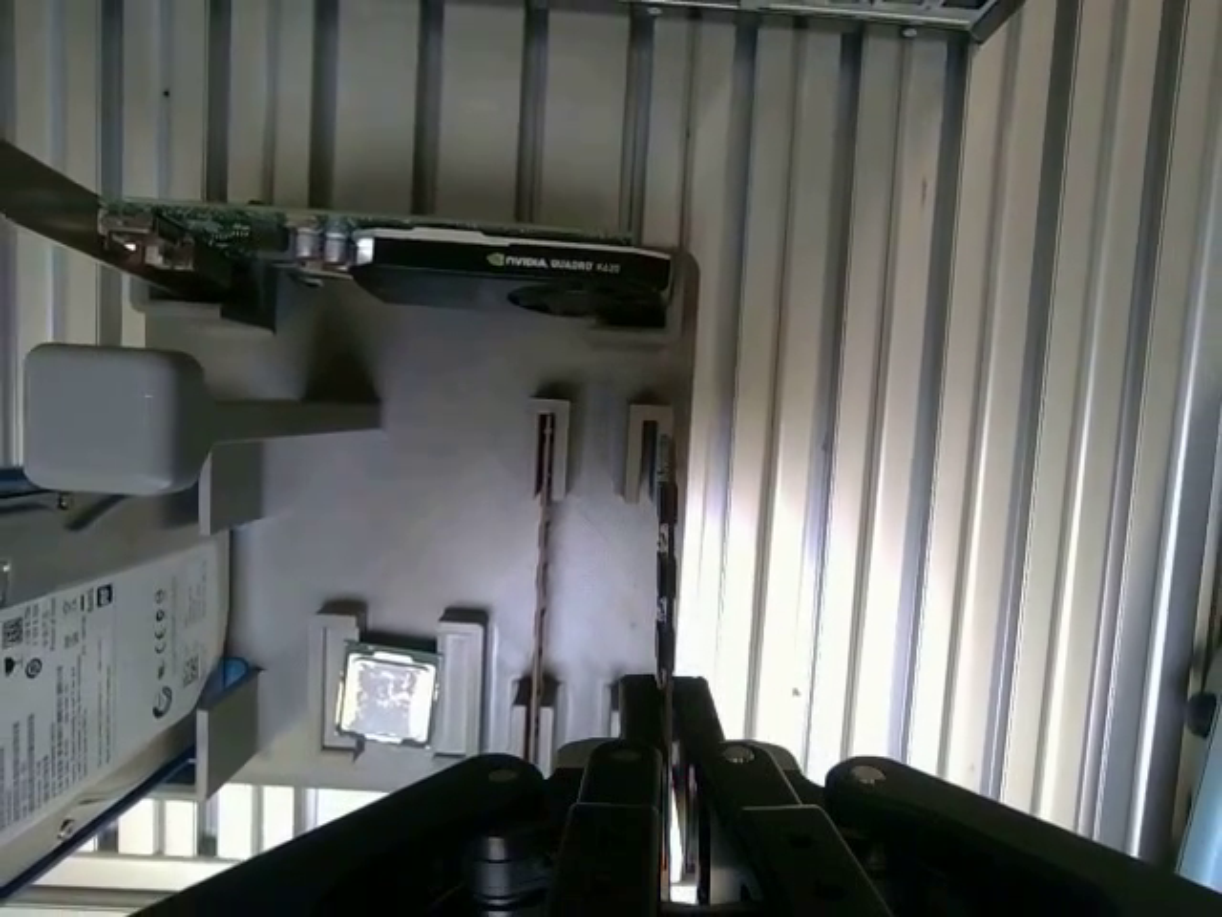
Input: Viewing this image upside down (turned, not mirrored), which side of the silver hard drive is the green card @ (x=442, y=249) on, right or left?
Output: left
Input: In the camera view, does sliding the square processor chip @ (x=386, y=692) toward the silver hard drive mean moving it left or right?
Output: left
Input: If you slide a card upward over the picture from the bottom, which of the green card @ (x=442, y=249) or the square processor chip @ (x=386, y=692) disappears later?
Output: the green card
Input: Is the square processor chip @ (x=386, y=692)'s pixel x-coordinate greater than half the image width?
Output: no
